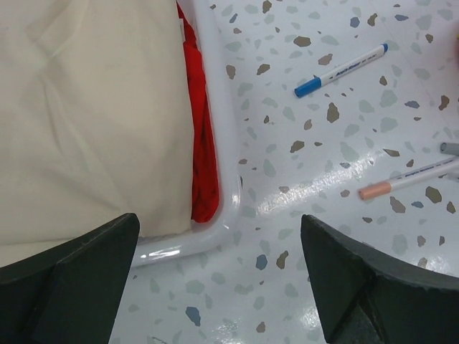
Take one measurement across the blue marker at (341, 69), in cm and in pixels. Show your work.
True size ≈ 12.5 cm
Edges: (295, 93), (387, 47)
Size in the image = √((387 − 295)² + (93 − 47)²) = 103 px
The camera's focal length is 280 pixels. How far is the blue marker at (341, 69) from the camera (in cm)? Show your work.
Distance = focal length × true size / size in the image = 280 × 12.5 / 103 = 34.0 cm
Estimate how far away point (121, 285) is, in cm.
12.5
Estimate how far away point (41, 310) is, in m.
0.07
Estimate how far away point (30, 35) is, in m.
0.20
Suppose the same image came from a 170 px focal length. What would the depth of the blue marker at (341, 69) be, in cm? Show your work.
Distance = focal length × true size / size in the image = 170 × 12.5 / 103 = 20.6 cm
